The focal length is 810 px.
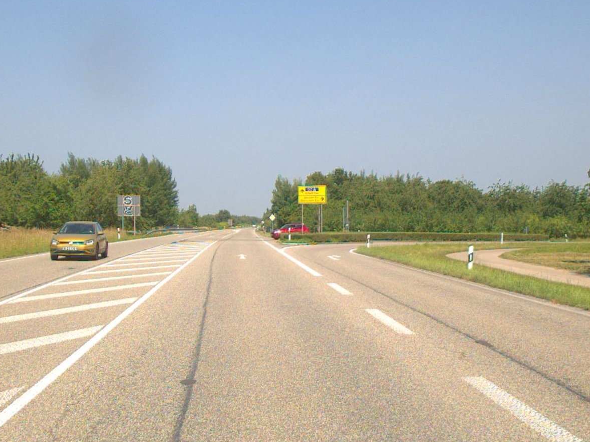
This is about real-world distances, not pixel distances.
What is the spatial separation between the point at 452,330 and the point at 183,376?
4971 millimetres

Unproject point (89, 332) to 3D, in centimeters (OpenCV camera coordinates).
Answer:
(-277, 144, 1079)

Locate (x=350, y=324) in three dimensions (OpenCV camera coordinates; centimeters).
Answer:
(82, 147, 1207)

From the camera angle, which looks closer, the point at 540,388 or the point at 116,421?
the point at 116,421

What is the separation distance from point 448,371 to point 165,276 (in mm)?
14298

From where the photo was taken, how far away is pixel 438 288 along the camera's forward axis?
19.0 metres

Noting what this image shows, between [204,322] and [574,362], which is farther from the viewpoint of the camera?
[204,322]

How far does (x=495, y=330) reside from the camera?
11.7m

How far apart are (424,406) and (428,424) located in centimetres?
57

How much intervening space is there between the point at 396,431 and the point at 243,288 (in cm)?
1236

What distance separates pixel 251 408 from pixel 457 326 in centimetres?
604

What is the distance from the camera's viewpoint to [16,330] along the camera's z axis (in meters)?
10.8

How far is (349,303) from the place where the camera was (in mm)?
14994

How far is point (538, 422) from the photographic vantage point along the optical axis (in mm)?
6362

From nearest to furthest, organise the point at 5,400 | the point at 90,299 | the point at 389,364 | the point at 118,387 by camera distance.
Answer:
1. the point at 5,400
2. the point at 118,387
3. the point at 389,364
4. the point at 90,299

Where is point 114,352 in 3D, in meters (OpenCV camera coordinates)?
(-2.08, 1.44, 9.25)

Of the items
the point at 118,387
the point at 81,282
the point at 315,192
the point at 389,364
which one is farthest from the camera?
the point at 315,192

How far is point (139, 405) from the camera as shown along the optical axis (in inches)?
261

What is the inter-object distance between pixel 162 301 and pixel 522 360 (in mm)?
7492

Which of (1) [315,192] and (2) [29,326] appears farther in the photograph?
(1) [315,192]

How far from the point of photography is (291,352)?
947 cm

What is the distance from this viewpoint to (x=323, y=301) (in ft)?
51.1

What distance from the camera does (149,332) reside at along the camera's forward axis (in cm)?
1100
